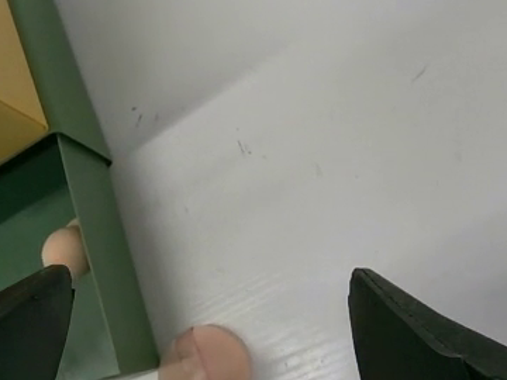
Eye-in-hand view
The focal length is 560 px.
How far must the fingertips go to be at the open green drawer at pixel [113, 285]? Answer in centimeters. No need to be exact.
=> roughly 20 cm
